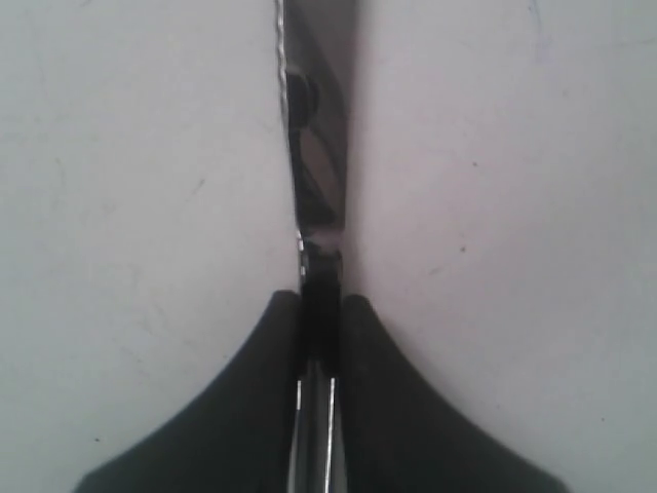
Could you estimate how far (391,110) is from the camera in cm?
11.3

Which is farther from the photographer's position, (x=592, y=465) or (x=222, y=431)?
(x=592, y=465)

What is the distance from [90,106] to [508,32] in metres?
0.092

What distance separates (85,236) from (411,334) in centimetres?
7.8

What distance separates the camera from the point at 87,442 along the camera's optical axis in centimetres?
12.1

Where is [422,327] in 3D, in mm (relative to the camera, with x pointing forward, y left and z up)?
(123, -23, -24)

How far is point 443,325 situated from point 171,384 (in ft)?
0.219

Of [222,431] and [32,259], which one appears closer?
[222,431]

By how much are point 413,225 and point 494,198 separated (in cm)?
2.0

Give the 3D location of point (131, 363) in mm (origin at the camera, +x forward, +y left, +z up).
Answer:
(119, 46, -32)

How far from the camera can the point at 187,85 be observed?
0.359ft

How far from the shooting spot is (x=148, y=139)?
0.362ft

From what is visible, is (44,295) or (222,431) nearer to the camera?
(222,431)

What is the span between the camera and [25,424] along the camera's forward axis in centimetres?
11.9

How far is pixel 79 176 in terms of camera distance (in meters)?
0.110

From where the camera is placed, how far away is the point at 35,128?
0.353ft

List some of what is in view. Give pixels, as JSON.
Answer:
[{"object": "steel knife", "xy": [313, 154]}]

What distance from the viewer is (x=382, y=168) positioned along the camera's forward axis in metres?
0.115
